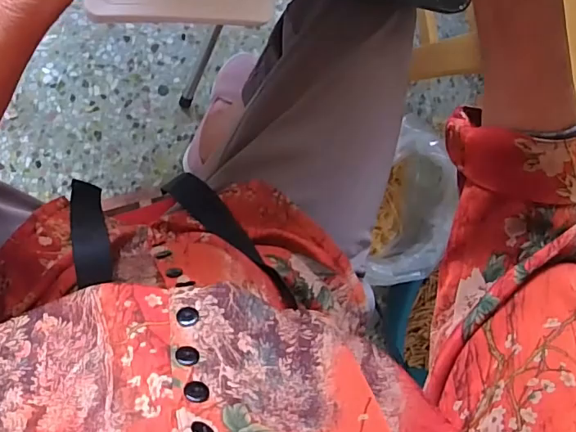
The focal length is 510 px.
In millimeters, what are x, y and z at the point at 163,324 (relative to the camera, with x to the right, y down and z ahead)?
(-66, 59, 262)

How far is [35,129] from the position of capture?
29.66 inches

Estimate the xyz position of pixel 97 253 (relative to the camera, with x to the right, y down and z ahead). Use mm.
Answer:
(-150, 30, 376)

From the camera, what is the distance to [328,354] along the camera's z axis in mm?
282

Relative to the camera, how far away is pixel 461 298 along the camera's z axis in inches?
12.44

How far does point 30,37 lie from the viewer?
213 mm

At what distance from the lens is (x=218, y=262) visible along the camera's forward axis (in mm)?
374

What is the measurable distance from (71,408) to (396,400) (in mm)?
182

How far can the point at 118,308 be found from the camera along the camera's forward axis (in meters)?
0.274

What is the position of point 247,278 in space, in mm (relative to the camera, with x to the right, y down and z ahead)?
(-30, 46, 371)

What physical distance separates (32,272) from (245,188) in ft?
0.681

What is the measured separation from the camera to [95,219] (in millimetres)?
427

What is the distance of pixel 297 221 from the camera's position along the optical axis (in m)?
0.461

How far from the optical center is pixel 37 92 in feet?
2.466
